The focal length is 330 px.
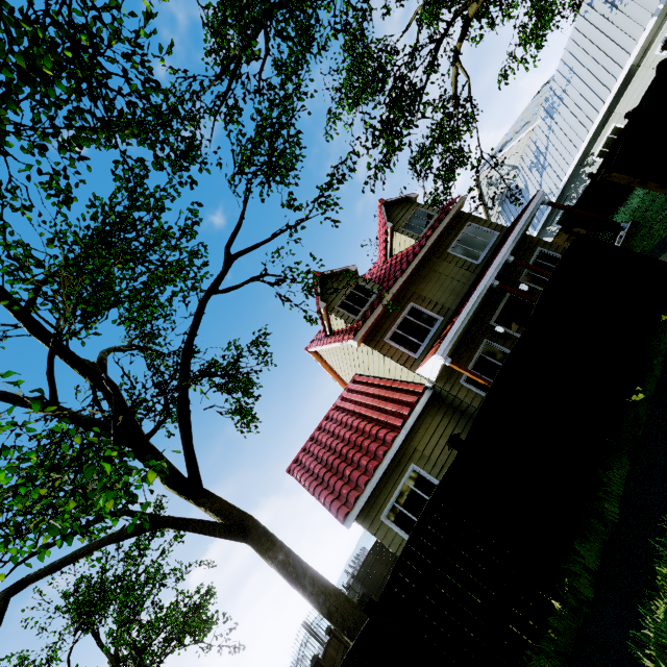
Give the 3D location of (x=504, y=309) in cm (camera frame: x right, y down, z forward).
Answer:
(643, -92, 1252)

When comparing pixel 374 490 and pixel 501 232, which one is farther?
pixel 501 232

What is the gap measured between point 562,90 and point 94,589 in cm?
3792

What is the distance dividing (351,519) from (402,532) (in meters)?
1.64

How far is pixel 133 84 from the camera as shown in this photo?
704cm

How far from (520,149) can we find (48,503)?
30.2m

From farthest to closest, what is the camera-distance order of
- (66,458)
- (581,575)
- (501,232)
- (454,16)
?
(501,232)
(66,458)
(454,16)
(581,575)

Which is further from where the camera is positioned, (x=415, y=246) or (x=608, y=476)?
(x=415, y=246)

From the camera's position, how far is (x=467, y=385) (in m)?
11.2

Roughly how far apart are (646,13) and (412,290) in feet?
50.4

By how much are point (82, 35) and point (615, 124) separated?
23.1 metres

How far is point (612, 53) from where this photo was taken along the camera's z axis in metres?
15.9

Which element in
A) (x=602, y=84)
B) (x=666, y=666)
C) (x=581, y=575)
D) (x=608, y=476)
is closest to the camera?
(x=666, y=666)

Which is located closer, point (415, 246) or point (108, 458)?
point (108, 458)

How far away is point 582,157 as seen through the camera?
19.4 meters

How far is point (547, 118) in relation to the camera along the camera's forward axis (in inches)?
824

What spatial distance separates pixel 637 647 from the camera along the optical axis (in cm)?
331

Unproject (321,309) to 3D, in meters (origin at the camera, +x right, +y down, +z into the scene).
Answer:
(-0.47, -0.97, 13.17)

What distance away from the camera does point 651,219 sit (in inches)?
400

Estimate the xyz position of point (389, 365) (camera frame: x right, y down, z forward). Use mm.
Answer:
(2096, 1195, 12539)

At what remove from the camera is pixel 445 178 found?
14.4 metres

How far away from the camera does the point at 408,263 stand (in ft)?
45.2

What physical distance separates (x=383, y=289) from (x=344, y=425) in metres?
5.77
